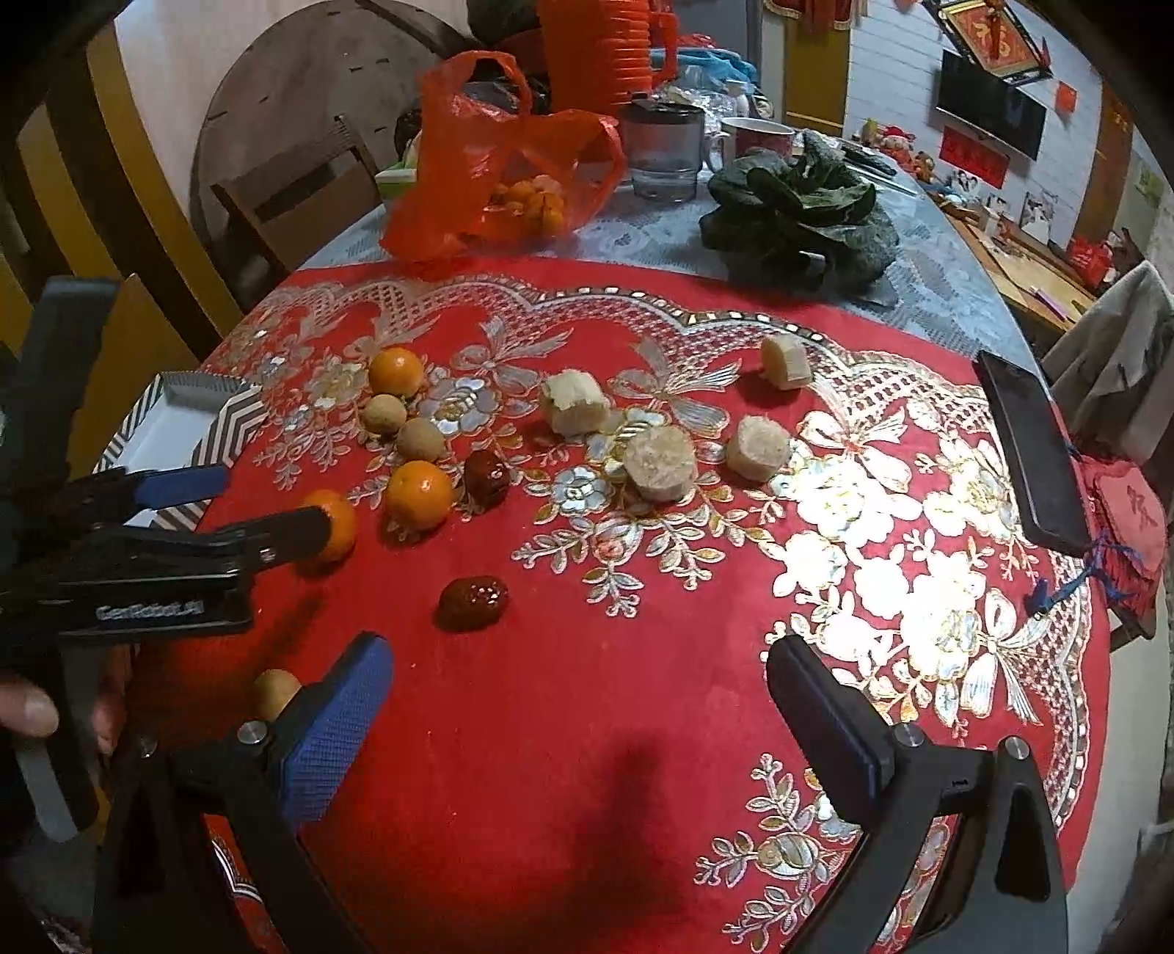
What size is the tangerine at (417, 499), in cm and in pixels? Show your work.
True size ≈ 3.1 cm
Opposite edges: (407, 527), (431, 463)
Apparent size = √((431 − 407)² + (527 − 463)²) = 68 px
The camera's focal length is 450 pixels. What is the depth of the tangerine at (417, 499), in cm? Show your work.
Distance from the camera = focal length × true size ÷ apparent size = 450 × 3.1 ÷ 68 = 20.5 cm
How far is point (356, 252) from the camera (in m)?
0.418
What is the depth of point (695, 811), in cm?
13.3
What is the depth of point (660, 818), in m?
0.134
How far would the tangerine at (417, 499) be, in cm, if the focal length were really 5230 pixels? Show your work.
Distance from the camera = focal length × true size ÷ apparent size = 5230 × 3.1 ÷ 68 = 238.4 cm
